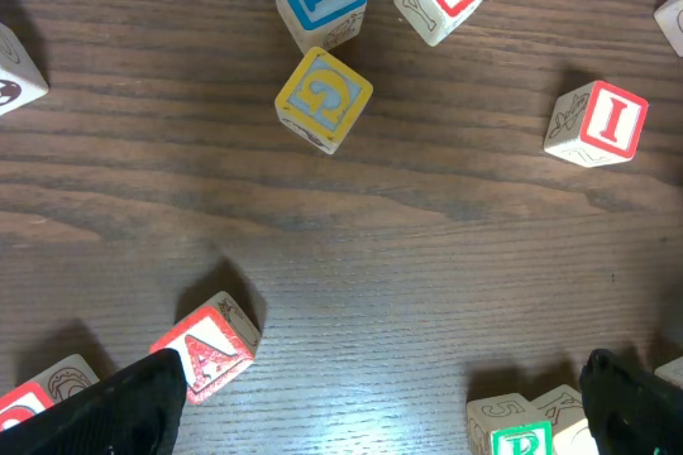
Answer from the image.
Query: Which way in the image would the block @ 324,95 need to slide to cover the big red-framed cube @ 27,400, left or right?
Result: left
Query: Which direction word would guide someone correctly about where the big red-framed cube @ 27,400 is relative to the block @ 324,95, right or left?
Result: left
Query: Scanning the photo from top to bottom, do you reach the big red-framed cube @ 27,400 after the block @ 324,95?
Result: yes
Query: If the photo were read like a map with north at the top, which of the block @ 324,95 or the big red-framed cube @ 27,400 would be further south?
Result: the big red-framed cube
